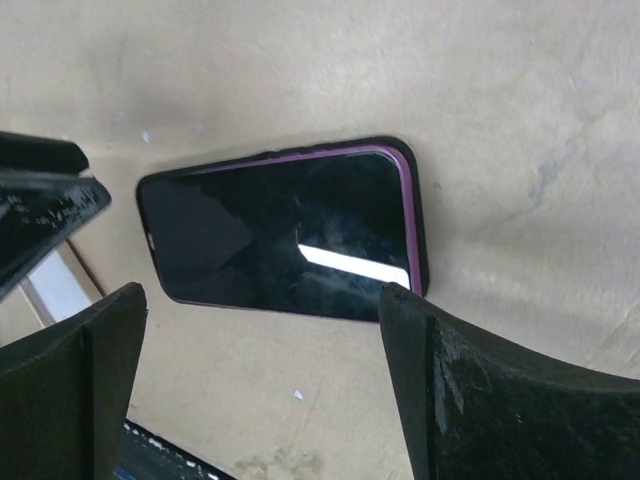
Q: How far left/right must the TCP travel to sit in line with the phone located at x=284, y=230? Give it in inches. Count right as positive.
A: 0.4
